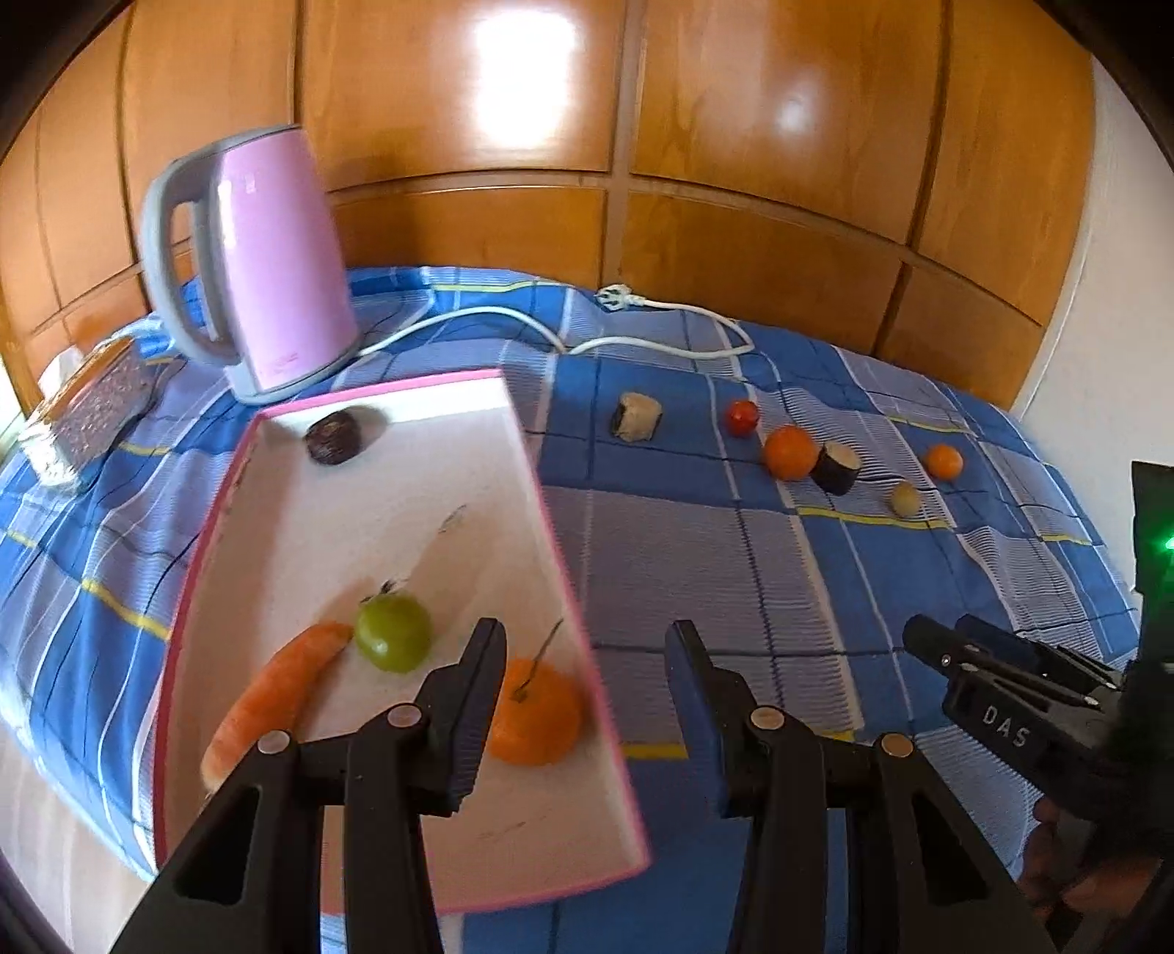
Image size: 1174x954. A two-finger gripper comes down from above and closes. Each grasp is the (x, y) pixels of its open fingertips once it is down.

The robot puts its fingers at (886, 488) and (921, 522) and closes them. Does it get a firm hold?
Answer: Yes

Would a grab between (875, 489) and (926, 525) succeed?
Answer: Yes

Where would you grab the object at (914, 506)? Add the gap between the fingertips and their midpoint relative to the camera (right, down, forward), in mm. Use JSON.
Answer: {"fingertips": [[883, 492], [919, 522]], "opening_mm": 38, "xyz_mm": [243, -3, 282]}

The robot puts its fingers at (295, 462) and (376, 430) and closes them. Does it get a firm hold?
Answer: Yes

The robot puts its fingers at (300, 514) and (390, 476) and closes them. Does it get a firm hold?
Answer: No

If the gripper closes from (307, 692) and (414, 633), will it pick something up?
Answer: No

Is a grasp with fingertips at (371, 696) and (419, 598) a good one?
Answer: Yes

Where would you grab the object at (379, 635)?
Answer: [[345, 671], [457, 619]]

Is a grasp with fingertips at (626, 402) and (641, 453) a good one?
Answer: Yes

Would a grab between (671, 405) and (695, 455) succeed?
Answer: No

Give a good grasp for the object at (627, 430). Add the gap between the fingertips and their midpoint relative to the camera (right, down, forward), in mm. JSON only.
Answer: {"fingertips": [[610, 404], [653, 454]], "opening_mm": 65, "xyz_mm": [33, -59, 311]}

